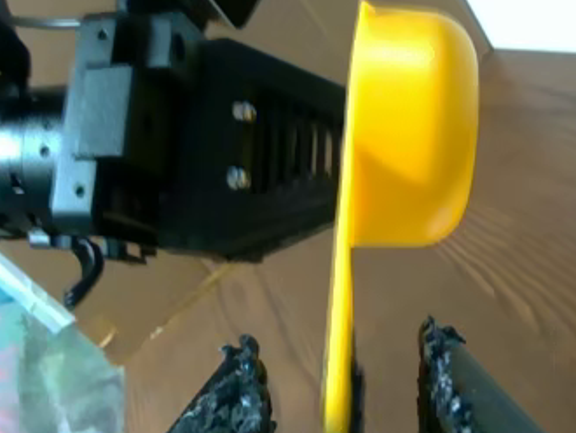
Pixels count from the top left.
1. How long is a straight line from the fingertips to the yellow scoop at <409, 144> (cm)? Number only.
5.7
